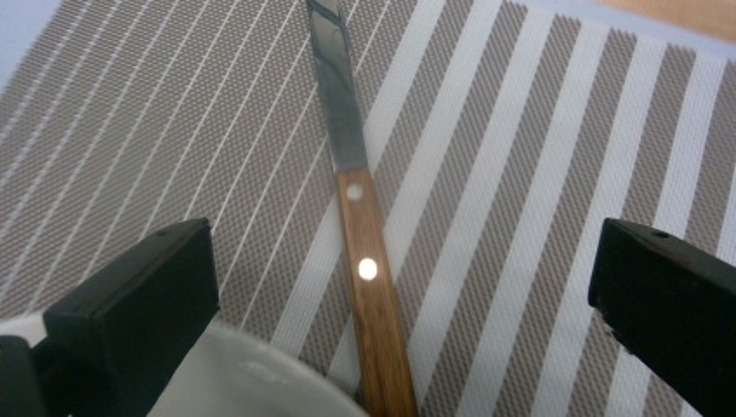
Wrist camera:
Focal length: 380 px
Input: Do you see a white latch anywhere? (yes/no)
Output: no
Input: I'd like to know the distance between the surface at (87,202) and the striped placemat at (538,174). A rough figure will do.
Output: Around 18 cm, point to point.
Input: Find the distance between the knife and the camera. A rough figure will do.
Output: Roughly 13 cm from the viewpoint.
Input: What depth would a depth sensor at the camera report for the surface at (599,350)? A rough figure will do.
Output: Depth: 13 cm.
